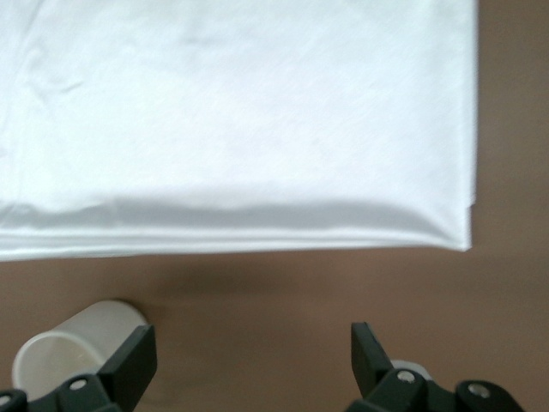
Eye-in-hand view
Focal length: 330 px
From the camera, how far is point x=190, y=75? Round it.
33 centimetres
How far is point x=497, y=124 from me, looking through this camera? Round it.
30 centimetres
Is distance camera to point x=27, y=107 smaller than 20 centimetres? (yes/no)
no
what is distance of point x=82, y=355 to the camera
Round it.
32 centimetres
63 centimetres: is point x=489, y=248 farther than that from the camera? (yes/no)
no
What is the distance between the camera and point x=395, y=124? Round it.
31 centimetres
